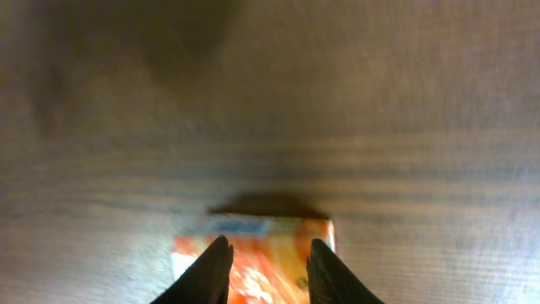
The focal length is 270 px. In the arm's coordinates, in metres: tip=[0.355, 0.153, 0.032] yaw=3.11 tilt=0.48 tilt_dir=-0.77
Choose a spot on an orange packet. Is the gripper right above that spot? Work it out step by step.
Orange packet: at (271, 240)
Spot straight below the gripper: (285, 229)
Error right in the picture ≈ -0.005 m
Error up in the picture ≈ -0.004 m
Picture right, in the arm's axes = (cos(yaw), sin(yaw)) = (cos(3.11), sin(3.11)) = (-1.000, 0.032)
Picture up, in the arm's axes = (-sin(yaw), cos(yaw)) = (-0.032, -1.000)
Move = error right × picture right + error up × picture up = -0.005 × (-1.000, 0.032) + (-0.004) × (-0.032, -1.000) = (0.005, 0.004) m
New position = tip + move = (0.355, 0.153) + (0.005, 0.004) = (0.360, 0.157) m
Distance to move = √(0.005² + 0.004²) = 0.006 m
Lined up (within 0.02 m)? 0.006 < 0.02, so yes
